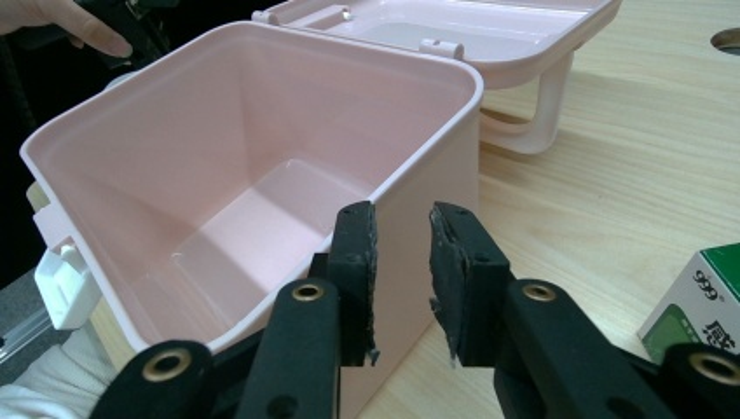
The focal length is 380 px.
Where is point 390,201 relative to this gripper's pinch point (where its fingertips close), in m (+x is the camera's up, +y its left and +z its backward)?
(0.009, 0.002, -0.004)

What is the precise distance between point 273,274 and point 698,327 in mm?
233

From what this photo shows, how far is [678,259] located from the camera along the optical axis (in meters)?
0.21

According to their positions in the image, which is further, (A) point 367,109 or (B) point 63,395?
(B) point 63,395

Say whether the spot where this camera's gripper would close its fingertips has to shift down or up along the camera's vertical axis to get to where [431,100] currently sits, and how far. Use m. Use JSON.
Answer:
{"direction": "up", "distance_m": 0.062}

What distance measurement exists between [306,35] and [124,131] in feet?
0.45

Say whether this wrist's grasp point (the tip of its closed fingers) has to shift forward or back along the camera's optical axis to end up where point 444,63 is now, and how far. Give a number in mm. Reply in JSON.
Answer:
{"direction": "forward", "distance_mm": 60}

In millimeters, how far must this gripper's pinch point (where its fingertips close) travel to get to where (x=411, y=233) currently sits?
37

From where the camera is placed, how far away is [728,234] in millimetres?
216

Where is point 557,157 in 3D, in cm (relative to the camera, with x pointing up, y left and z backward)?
(3.8, -14.1, -28.4)

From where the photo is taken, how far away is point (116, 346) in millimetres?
258

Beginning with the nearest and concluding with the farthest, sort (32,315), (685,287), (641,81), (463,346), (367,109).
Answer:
(463,346)
(685,287)
(367,109)
(641,81)
(32,315)

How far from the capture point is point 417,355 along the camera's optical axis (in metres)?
0.21

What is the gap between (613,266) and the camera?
219mm

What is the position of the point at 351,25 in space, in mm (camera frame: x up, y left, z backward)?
(156, 15, -321)

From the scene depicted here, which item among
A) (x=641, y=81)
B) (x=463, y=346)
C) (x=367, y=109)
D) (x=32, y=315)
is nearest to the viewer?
(x=463, y=346)

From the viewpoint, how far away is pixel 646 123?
0.29 meters

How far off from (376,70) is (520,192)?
13.8 cm

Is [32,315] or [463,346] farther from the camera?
[32,315]

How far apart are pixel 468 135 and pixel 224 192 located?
237mm

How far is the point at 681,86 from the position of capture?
30.5 cm

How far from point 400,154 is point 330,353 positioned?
19.8 centimetres

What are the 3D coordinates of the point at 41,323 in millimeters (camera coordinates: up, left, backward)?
(-349, 996, -1143)

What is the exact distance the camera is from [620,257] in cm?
22.2

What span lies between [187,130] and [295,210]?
100 mm

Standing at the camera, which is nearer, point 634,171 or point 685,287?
point 685,287

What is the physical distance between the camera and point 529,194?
10.53 inches
